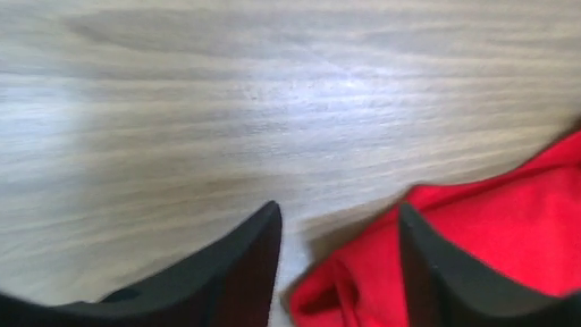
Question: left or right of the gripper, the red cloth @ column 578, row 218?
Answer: Hmm, right.

